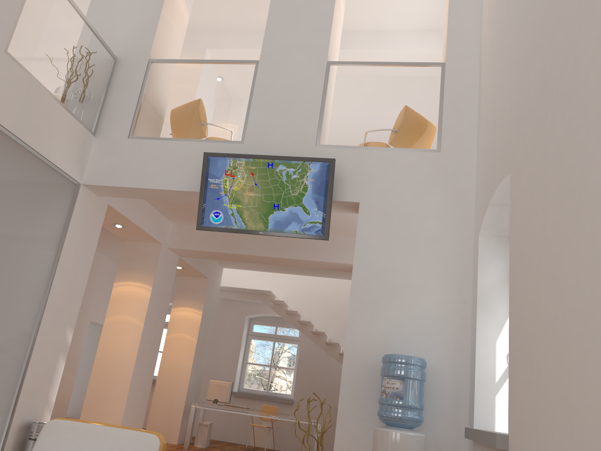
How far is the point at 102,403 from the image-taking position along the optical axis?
730cm

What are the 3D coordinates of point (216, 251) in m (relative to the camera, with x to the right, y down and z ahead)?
(-1.30, 0.40, 8.02)

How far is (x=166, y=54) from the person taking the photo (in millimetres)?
6784

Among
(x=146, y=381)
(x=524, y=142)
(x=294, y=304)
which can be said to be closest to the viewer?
(x=524, y=142)

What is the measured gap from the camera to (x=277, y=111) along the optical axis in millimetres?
5798

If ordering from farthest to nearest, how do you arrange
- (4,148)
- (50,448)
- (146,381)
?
(146,381) → (4,148) → (50,448)

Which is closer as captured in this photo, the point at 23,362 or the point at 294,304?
the point at 23,362

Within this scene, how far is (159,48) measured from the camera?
6.60 meters

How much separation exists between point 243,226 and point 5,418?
2.95 m

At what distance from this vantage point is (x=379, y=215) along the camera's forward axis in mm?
5202

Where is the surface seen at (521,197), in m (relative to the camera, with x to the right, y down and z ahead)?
(1.30, -0.17, 3.06)

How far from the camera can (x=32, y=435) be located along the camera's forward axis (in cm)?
533

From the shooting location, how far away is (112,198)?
6.54 metres

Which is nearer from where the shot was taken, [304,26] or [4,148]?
[4,148]

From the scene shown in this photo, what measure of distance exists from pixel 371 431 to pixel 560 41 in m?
3.44

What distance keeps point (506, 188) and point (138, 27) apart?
497cm

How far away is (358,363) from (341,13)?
4.49 m

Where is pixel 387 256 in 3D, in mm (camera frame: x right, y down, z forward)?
(839, 304, 5047)

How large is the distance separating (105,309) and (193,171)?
6.93 metres

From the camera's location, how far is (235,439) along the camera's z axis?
10.8 metres

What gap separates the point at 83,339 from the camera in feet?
35.0

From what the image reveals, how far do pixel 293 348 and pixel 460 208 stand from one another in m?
9.07

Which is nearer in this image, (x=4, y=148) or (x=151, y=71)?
(x=4, y=148)
